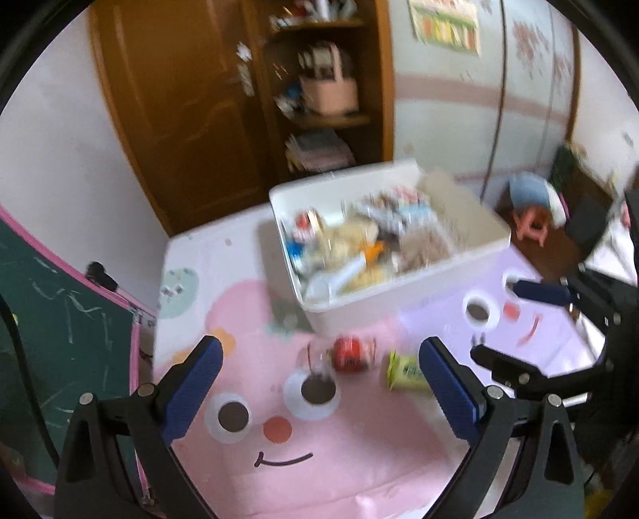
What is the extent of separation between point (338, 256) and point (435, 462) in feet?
0.903

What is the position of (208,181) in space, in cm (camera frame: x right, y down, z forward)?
(-68.1, -55.4, 134.5)

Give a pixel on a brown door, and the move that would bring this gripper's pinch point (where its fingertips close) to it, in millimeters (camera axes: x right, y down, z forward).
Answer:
[167, 100], offset (-813, -959, 767)

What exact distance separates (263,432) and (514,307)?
1.274 feet

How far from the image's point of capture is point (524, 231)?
3.983 ft

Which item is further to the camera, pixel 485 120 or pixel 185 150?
pixel 185 150

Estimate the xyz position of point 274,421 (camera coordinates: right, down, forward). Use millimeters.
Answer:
(-49, 172, 240)

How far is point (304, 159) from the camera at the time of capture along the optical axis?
3.600ft

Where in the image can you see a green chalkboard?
(60, 319)

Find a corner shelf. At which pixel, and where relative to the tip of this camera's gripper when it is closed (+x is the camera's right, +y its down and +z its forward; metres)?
(322,121), offset (0.017, -0.607, 0.691)

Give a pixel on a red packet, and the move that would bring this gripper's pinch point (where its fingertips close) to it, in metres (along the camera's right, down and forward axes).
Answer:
(354, 353), offset (0.039, 0.055, 0.125)

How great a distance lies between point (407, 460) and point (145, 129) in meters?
1.652

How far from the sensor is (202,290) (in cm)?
38.2

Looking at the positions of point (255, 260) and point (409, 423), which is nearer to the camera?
point (409, 423)

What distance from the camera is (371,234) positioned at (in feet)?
1.152

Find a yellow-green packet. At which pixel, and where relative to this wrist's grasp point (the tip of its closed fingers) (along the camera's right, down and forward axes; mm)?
[405, 371], offset (98, 78, 115)

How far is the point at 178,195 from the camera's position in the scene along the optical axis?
133.0 centimetres

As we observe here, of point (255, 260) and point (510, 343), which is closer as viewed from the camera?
point (510, 343)

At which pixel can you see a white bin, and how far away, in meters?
(403, 298), 0.284 meters

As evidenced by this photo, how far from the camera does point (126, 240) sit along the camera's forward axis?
94.5 centimetres

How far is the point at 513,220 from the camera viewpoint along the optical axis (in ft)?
4.455

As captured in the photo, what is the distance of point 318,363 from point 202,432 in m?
0.176

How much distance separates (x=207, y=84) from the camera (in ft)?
3.043
